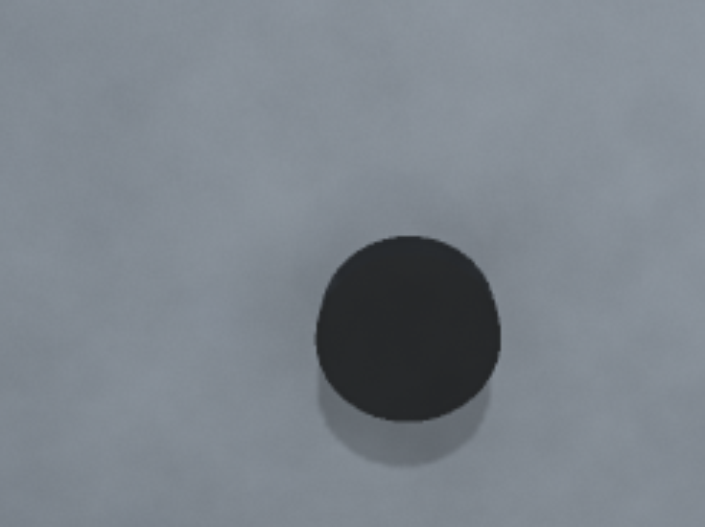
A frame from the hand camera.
For this image, determine the depth of pixel [156, 12]. Round it. Say it as you would aloud.
Nine inches.
For this image, determine the depth of the cap at [407, 329]. Round it. Say it as you would aloud.
Nine inches.
For this image, determine the depth of pixel [174, 419]. Round it. Say it as you would aloud.
Eleven inches.
For this image, determine the depth of pixel [418, 116]. Round it. Say it as you would aloud.
Nine inches.
For this image, determine the depth of pixel [27, 110]. Round it. Say it as you would aloud.
Ten inches.
For this image, determine the depth of pixel [689, 502]. Round it. Say it as you would aloud.
Eleven inches.
Report the point-to-point distance between the cap at [407, 329] and pixel [689, 502]. Round it. Say it as you would aloud.
Five inches.
Pixel [27, 110] from pixel [156, 12], distance? Round it. Say it as you would aloud.
Two inches.
